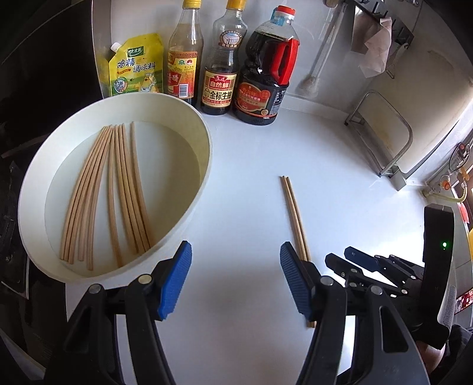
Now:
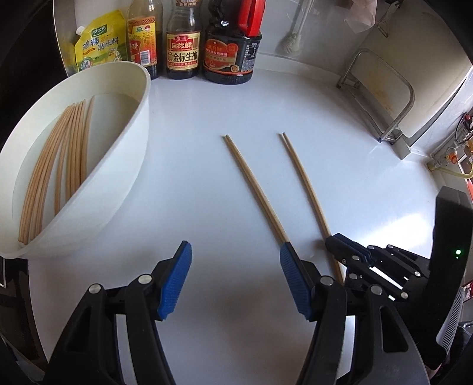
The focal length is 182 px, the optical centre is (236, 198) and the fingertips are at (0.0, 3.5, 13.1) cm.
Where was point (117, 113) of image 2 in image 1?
[163, 144]
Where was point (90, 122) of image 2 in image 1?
[135, 148]
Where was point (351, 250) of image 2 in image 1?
[350, 265]
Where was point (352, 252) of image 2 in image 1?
[351, 266]
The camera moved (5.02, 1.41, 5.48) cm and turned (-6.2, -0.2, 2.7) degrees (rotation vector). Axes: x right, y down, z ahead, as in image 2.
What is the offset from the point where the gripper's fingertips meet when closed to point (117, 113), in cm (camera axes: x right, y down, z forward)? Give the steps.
In image 1: (163, 144)
Lens distortion: too large to triangulate
Estimated depth: about 19.1 cm
Right of the camera: about -16.4 cm
Down from the camera: about -11.7 cm
Offset = (right, down, depth) - fingertips = (-16.4, -11.7, 19.1) - (0.0, 3.5, 13.1) = (-16.4, -15.2, 6.0) cm
Between the fingers? no
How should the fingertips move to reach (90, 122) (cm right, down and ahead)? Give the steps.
In image 1: (135, 148)
Lens distortion: too large to triangulate
Estimated depth: about 17.9 cm
Right of the camera: about -20.8 cm
Down from the camera: about -10.8 cm
Offset = (right, down, depth) - fingertips = (-20.8, -10.8, 17.9) - (0.0, 3.5, 13.1) = (-20.8, -14.3, 4.8) cm
Between the fingers? no
